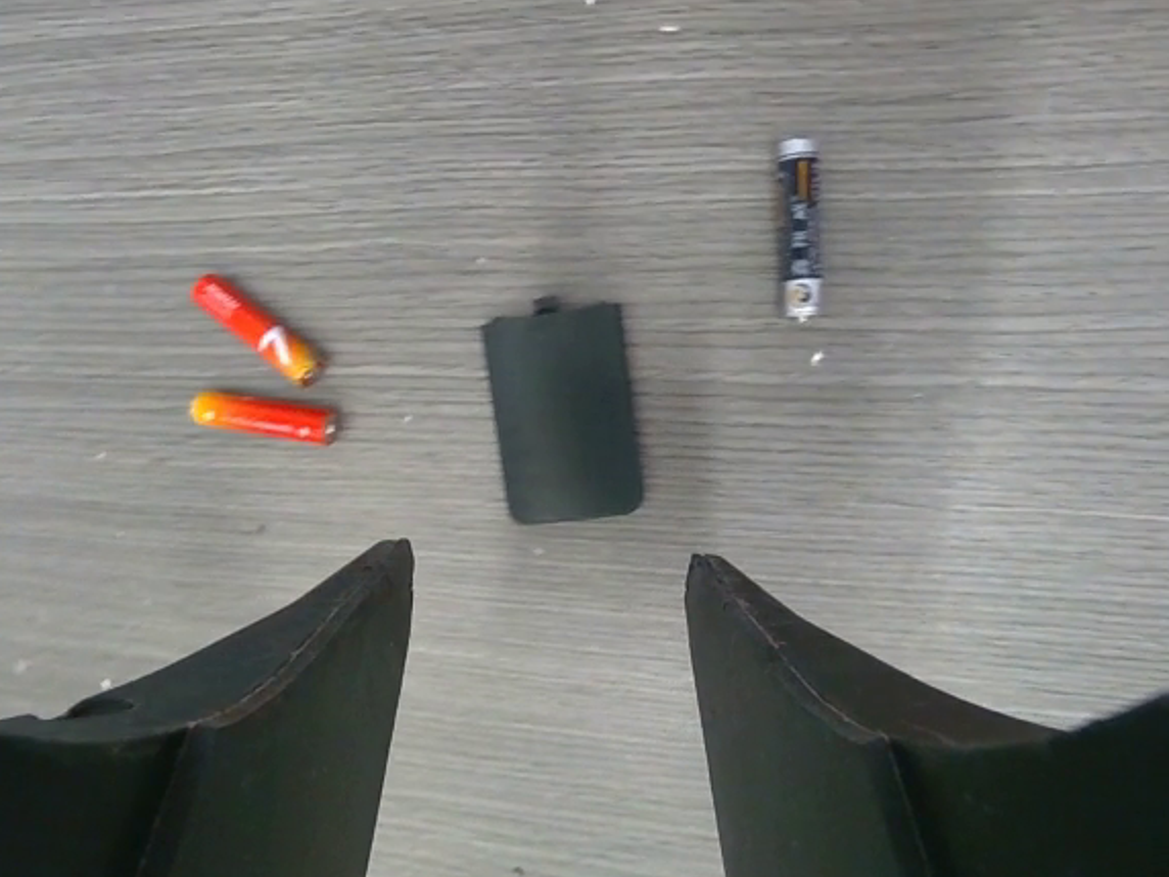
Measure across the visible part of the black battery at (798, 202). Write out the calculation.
True size ≈ 4.3 cm
Edge pixels: (797, 137), (800, 321)
Apparent size = √((800 − 797)² + (321 − 137)²) = 184 px
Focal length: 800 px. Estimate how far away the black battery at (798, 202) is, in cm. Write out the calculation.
Distance from the camera = focal length × true size / apparent size = 800 × 4.3 / 184 = 18.7 cm
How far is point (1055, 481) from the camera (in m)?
0.20
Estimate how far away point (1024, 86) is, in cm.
18.4
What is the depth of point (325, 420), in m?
0.23
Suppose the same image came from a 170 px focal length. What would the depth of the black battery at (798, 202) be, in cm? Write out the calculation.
Distance from the camera = focal length × true size / apparent size = 170 × 4.3 / 184 = 4.0 cm
